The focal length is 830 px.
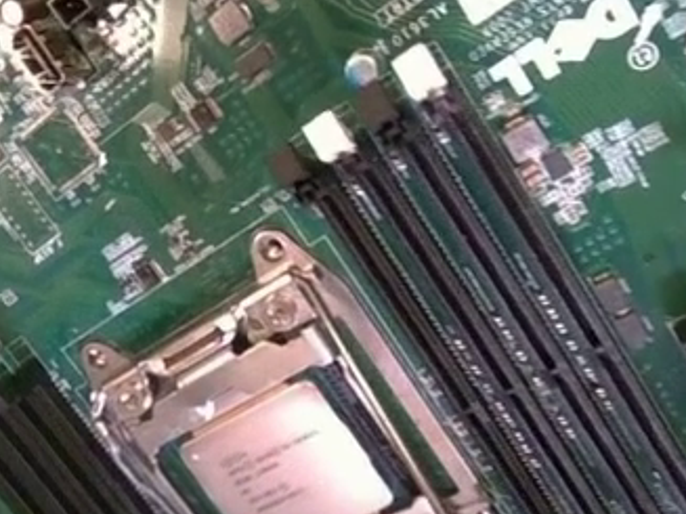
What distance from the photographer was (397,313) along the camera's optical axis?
0.180m

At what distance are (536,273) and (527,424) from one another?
0.034m

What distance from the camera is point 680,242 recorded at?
0.563ft

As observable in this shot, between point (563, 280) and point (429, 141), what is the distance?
40mm

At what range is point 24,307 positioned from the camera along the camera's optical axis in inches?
7.95

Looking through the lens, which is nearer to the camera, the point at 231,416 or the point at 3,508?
the point at 231,416

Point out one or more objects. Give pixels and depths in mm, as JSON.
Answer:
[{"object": "cpu cover", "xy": [269, 317], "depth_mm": 184}, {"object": "green motherboard", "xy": [206, 141], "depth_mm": 181}]

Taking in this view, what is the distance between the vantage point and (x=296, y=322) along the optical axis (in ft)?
0.605

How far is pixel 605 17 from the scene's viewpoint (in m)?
0.162

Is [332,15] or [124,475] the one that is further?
[124,475]

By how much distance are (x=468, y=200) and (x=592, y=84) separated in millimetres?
31

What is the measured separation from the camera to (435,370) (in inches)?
7.21

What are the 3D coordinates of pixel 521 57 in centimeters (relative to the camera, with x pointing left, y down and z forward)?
(-3.3, -3.7, 16.6)

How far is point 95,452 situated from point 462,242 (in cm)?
11.0

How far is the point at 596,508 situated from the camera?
18.8 centimetres

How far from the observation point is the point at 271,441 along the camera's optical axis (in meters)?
0.193

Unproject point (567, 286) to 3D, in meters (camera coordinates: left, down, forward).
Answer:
(-0.045, 0.006, 0.174)
